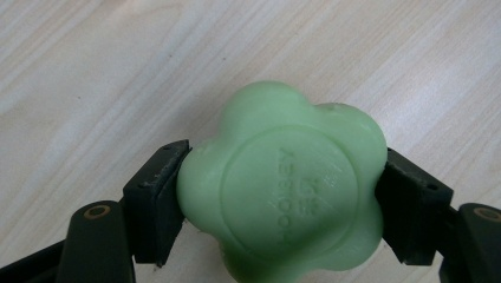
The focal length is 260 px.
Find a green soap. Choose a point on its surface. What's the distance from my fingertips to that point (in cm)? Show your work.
Where the fingertips would meet: at (272, 158), depth ≈ 11.4 cm
Green soap: at (277, 179), depth ≈ 7.1 cm
Forward = object depth − fingertip depth = 7.1 − 11.4 = -4.3 cm
Right of the fingertips ≈ -0.2 cm
Down from the fingertips ≈ 0.3 cm
Total distance = √(forward² + right² + down²) = √((-4.3)² + (-0.2)² + 0.3²) = 4.3 cm
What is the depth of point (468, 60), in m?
0.128
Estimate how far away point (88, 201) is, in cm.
12.3
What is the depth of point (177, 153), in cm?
8.4
